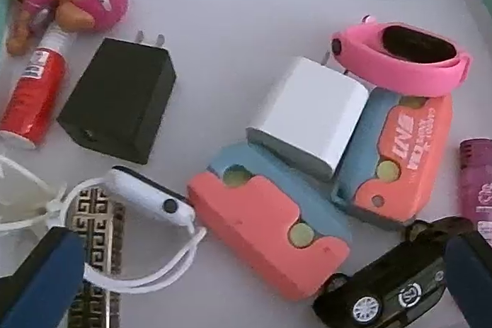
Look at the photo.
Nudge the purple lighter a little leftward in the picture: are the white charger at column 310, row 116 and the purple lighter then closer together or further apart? closer together
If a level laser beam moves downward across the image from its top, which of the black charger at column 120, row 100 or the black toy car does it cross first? the black charger
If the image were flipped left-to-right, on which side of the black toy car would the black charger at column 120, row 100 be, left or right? right
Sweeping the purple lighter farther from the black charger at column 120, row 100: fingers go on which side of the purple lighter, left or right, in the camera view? left
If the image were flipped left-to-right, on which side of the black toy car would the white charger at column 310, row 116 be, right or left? right
